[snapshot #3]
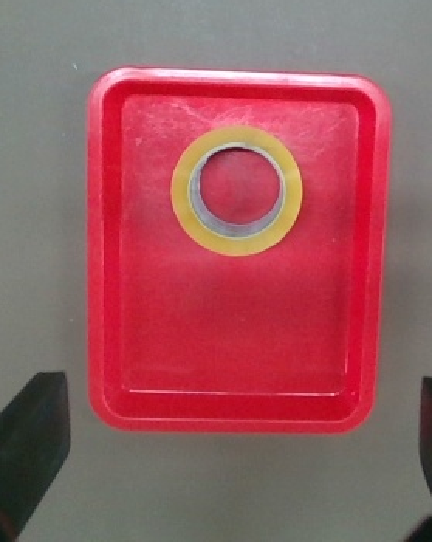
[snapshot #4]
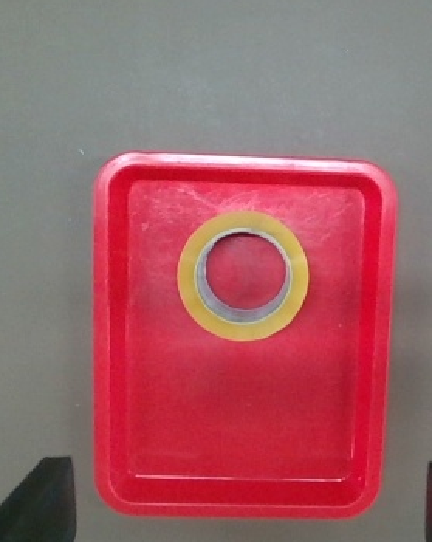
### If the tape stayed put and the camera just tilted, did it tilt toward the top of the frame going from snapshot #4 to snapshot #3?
No.

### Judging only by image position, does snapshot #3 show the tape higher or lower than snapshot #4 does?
Higher.

